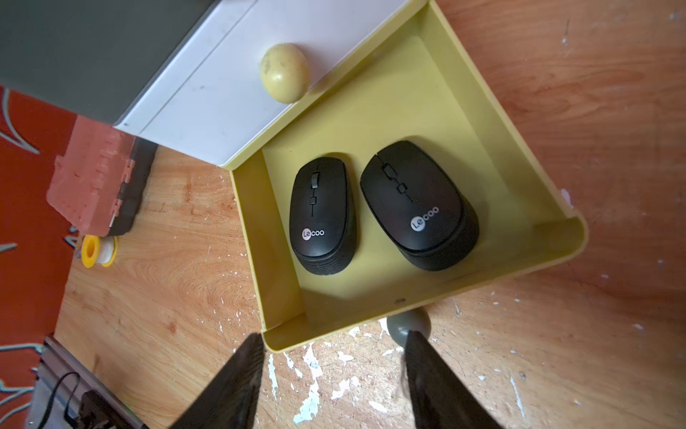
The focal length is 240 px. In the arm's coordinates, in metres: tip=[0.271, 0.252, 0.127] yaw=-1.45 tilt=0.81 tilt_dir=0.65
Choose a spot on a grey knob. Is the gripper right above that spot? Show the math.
Grey knob: pixel (406, 323)
Going straight down, the gripper lands at: (381, 320)
Error right in the picture: about 0.011 m
Error up in the picture: about -0.003 m
Picture right, in the arm's axes = (cos(yaw), sin(yaw)) = (cos(-1.45), sin(-1.45)) = (0.121, -0.993)
Picture up, in the arm's axes = (-sin(yaw), cos(yaw)) = (0.993, 0.121)
Move = error right * picture right + error up * picture up = 0.011 * (0.121, -0.993) + (-0.003) * (0.993, 0.121) = (-0.002, -0.011) m
New position = tip + move = (0.271, 0.252) + (-0.002, -0.011) = (0.269, 0.241) m
Distance to move = sqrt((-0.002)^2 + (-0.011)^2) = 0.011 m
Lined up (within 0.02 m)? 0.011 < 0.02, so yes
